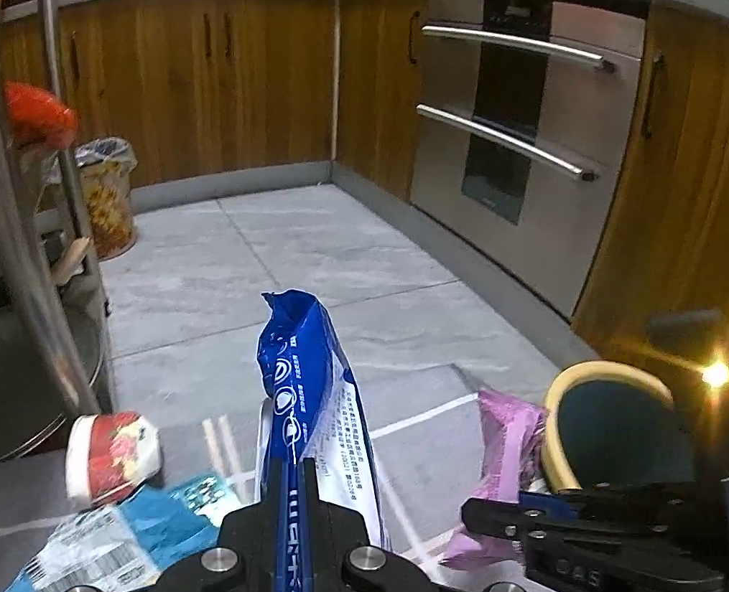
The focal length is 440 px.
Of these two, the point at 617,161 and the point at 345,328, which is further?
the point at 345,328

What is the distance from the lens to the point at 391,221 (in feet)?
4.527

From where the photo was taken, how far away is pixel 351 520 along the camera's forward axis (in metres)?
0.089

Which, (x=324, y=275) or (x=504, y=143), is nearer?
(x=504, y=143)

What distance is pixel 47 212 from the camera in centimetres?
113.5

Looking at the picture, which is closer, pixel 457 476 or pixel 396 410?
pixel 457 476

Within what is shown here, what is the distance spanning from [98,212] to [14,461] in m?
0.884

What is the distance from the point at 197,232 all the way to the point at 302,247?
32.7 cm

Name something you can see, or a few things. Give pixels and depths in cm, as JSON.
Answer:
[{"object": "blue wet-wipe pack", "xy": [309, 442], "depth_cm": 12.5}, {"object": "barcode label", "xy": [93, 557], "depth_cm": 18.3}, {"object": "red-and-white cup", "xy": [111, 449], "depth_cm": 30.1}]

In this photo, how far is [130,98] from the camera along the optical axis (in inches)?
44.40

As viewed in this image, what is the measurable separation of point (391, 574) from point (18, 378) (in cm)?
50.9

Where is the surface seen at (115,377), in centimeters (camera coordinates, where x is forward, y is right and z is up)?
(71.4, -45.9, -14.2)

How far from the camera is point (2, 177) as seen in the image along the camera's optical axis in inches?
8.76

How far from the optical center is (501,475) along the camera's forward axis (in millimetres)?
214

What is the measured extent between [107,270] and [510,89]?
1070mm

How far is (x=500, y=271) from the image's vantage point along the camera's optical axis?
99.9cm

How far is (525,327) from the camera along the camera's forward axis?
95.7cm

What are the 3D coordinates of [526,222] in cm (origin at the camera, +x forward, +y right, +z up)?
(89.0, 34.7, 16.2)
